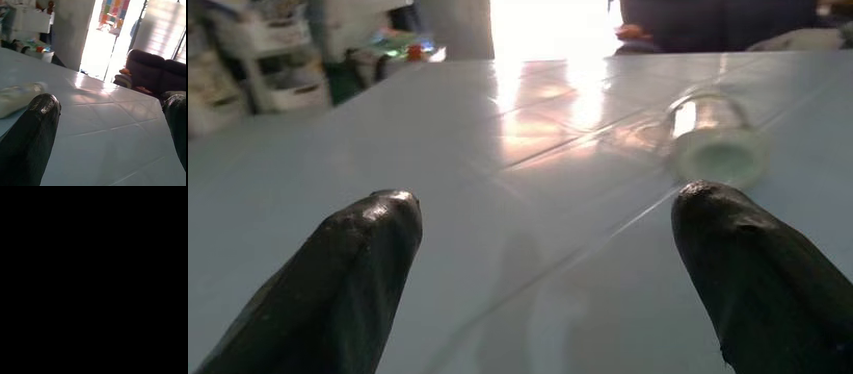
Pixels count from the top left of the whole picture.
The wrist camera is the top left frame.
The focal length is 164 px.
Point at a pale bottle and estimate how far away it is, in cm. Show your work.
Location: (6, 99)
Edges: (10, 86), (14, 112)
Span in pixels = sqrt((14 - 10)^2 + (112 - 86)^2) = 26 px
Physical span ≈ 4.3 cm
Depth = focal length * physical span / span in pixels = 164 * 4.3 / 26 = 27.1 cm
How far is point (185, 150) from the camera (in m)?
0.08
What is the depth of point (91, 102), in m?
0.43
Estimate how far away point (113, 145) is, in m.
0.27
